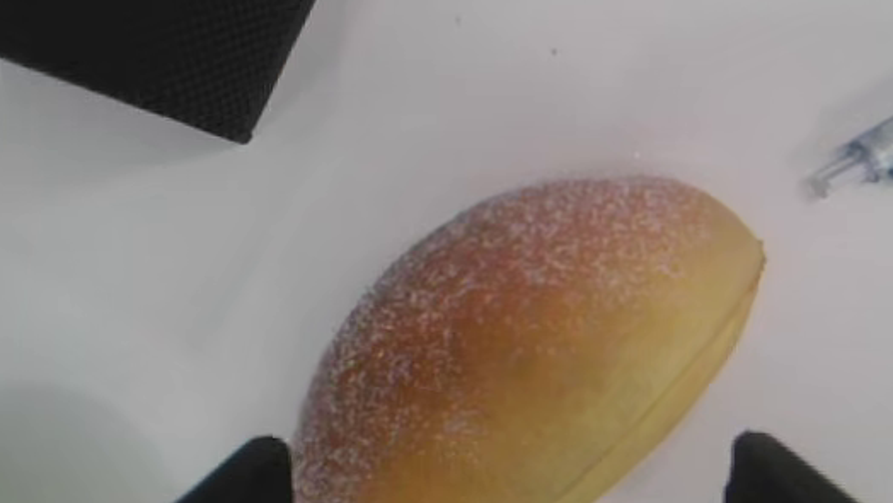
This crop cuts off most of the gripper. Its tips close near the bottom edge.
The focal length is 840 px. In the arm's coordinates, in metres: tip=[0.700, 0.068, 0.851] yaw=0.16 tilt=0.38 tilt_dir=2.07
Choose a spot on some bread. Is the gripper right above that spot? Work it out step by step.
Bread: pixel (527, 387)
Where the gripper would land: (525, 456)
Gap right in the picture ≈ 0.000 m
Gap up in the picture ≈ 0.012 m
Picture right, in the arm's axes = (cos(yaw), sin(yaw)) = (cos(0.16), sin(0.16)) = (0.987, 0.159)
Picture up, in the arm's axes = (-sin(yaw), cos(yaw)) = (-0.159, 0.987)
Move = gap right × picture right + gap up × picture up = 0.000 × (0.987, 0.159) + 0.012 × (-0.159, 0.987) = (-0.002, 0.012) m
New position = tip + move = (0.700, 0.068) + (-0.002, 0.012) = (0.698, 0.080) m
Length of the move = √((-0.002)² + 0.012²) = 0.012 m
Lined up (within 0.02 m)? 0.012 < 0.02, so yes
